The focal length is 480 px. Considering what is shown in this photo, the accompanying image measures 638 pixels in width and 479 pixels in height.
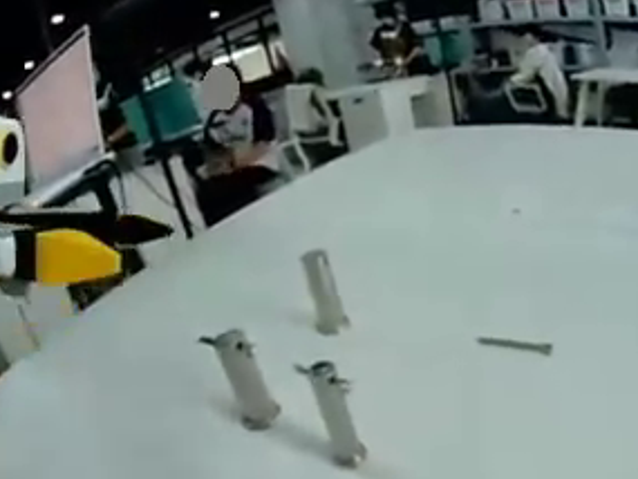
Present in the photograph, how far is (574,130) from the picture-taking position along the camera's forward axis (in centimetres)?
92.2

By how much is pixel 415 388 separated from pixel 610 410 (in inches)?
4.81

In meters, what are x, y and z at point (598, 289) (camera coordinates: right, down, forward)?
(0.222, 0.028, 0.334)

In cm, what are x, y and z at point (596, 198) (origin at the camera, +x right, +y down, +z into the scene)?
(33.7, -7.1, 52.1)

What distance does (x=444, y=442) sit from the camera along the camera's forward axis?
0.23 m

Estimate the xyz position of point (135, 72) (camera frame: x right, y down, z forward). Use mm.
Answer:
(-804, -793, 1952)

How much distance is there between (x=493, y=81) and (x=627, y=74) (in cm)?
176.9

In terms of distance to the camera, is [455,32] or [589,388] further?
[455,32]

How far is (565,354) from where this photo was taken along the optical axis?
275mm

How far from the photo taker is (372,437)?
0.828 feet

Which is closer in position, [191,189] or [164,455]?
[164,455]

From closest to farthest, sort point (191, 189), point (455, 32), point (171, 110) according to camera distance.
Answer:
point (171, 110) < point (191, 189) < point (455, 32)

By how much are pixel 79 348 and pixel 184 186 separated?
192.0 cm

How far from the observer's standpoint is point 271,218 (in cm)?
74.3

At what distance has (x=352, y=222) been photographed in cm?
61.9

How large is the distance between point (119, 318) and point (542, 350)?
1.531 ft

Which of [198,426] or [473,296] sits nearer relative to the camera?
[198,426]

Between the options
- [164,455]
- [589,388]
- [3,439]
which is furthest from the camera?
[3,439]

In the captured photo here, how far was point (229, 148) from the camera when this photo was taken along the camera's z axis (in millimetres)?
2563

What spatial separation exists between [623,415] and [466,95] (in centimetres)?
444.5

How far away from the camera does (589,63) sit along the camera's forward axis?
13.995 ft

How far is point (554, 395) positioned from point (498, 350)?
5.9 centimetres

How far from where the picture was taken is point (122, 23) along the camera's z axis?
1.86 metres
